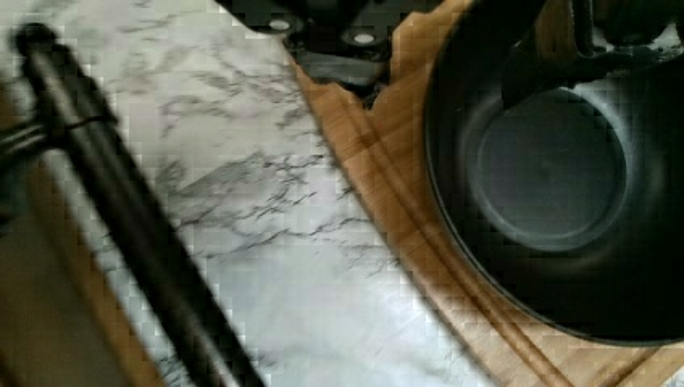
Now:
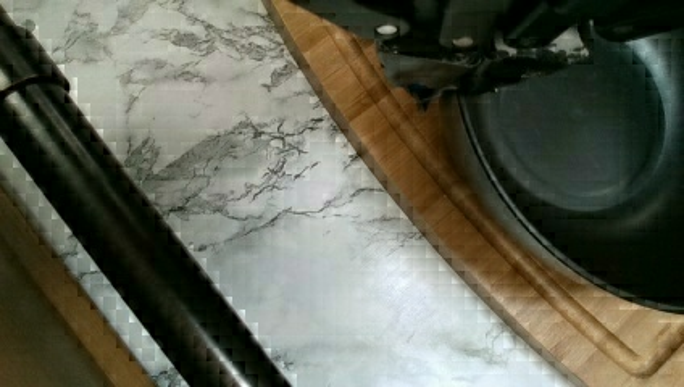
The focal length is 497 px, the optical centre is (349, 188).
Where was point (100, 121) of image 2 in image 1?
[139, 145]
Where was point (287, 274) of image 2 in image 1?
[279, 286]
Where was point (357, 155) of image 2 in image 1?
[349, 189]
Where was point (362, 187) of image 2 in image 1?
[350, 217]
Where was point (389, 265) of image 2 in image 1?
[366, 286]
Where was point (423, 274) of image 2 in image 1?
[395, 298]
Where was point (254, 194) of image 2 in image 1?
[258, 214]
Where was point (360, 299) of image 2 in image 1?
[338, 313]
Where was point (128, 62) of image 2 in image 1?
[168, 96]
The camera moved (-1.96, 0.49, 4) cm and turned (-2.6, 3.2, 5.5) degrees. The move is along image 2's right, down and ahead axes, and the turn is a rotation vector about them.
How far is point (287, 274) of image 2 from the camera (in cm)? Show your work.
Match in image 1: (279, 286)
Lens distortion: small
Without the rotation = (279, 286) rotated by (2.6, -3.2, -5.5) degrees = (260, 271)
Parallax in x = 260 - 287 = -27 px
Pixels from centre = 260 - 349 = -89 px
Depth = (focal length * move right - pixels from centre * move ahead) / parallax = (497 * (-1.96) - (-89) * 4) / (-27) = (-974.12 - (-356)) / (-27) = -618.12 / (-27) = 22.9 cm
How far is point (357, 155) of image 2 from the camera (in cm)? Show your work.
Match in image 1: (349, 189)
Lens distortion: small
Without the rotation = (349, 189) rotated by (2.6, -3.2, -5.5) degrees = (320, 168)
Parallax in x = 320 - 357 = -37 px
Pixels from centre = 320 - 349 = -29 px
Depth = (focal length * move right - pixels from centre * move ahead) / parallax = (497 * (-1.96) - (-29) * 4) / (-37) = (-974.12 - (-116)) / (-37) = -858.12 / (-37) = 23.2 cm
